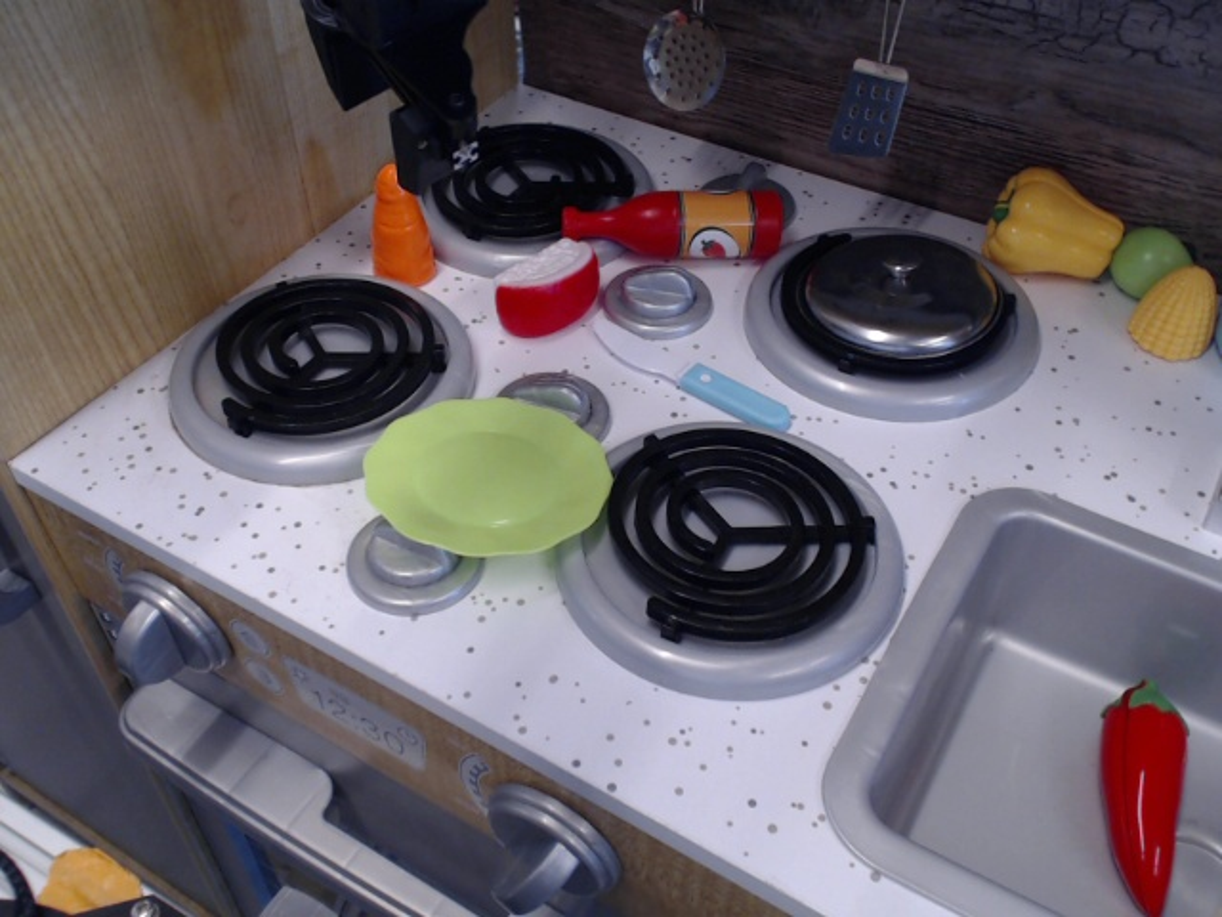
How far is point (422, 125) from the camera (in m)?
0.416
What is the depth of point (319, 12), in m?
0.430
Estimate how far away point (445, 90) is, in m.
0.405
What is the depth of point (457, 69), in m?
0.408
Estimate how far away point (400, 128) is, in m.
0.421
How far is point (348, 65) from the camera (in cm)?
46.5
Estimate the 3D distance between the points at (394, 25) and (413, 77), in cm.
1.8
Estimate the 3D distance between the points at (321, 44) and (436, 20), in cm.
6.2
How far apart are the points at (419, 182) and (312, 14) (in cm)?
7.1
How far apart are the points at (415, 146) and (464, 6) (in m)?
0.052
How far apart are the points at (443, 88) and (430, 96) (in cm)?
0.6
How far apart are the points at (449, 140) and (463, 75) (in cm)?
2.4
